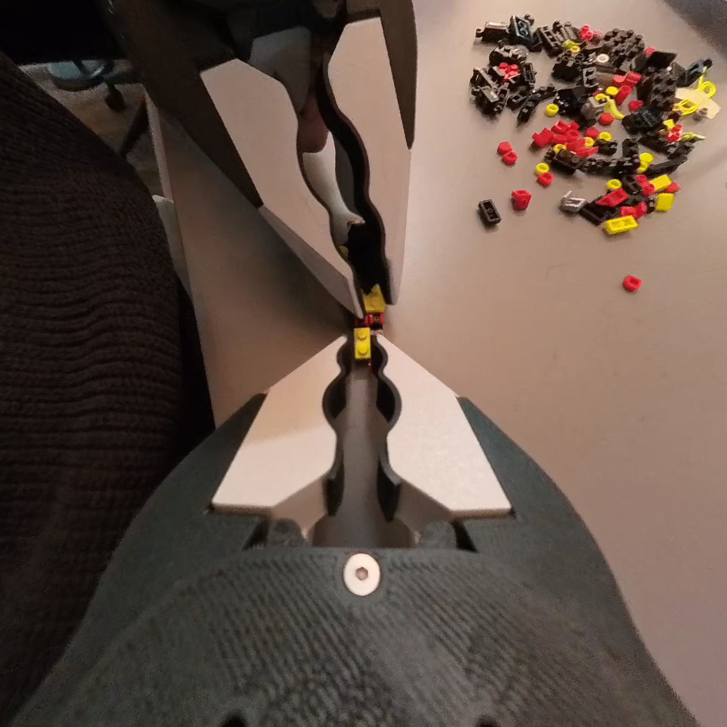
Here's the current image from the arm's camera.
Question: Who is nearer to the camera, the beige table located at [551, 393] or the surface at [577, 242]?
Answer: the beige table located at [551, 393]

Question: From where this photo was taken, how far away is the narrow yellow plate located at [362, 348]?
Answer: 15 cm

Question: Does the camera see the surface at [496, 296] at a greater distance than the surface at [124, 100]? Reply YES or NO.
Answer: NO

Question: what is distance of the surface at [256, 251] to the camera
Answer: 18 cm

